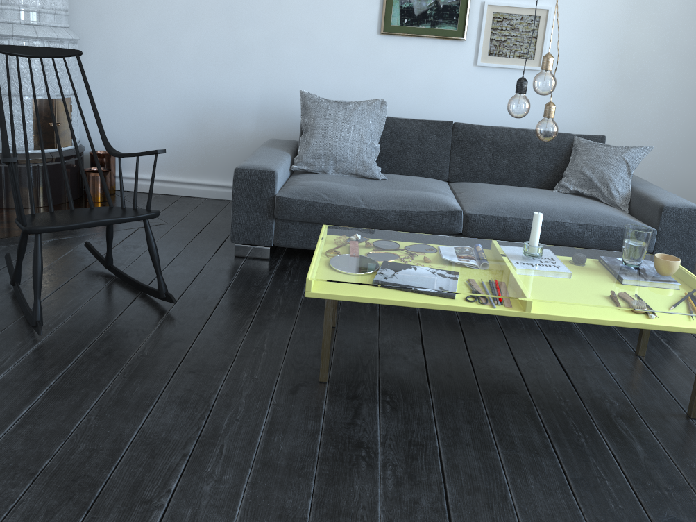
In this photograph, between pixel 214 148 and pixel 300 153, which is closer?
pixel 300 153

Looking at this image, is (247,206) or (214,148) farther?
(214,148)

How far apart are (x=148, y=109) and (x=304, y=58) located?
114 centimetres

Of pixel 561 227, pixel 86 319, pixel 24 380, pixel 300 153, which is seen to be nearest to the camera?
pixel 24 380

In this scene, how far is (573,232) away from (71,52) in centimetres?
255

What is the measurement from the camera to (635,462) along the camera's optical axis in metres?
1.88

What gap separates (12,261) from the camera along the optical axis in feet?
9.57

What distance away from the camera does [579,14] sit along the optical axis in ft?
12.4

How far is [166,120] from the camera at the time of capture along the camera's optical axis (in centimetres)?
413

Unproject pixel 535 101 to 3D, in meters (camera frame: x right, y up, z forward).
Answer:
(1.25, 1.06, 3.97)

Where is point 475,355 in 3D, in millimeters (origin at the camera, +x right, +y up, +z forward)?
(491, -360, 2410)

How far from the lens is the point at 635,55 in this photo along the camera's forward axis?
384 cm

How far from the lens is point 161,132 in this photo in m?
4.16

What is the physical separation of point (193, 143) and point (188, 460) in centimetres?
286

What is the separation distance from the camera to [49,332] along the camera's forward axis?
2309 mm

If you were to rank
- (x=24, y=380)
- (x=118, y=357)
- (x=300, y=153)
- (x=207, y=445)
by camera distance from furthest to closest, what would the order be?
(x=300, y=153), (x=118, y=357), (x=24, y=380), (x=207, y=445)

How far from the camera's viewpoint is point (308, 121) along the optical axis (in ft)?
11.5

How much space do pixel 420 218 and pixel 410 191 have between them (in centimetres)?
28

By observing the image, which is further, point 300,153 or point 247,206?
point 300,153

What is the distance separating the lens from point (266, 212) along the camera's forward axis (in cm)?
311

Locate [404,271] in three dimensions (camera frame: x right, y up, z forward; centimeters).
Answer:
(104, -19, 1131)

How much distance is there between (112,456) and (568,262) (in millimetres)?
10447

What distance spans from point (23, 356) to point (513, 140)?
2.82m
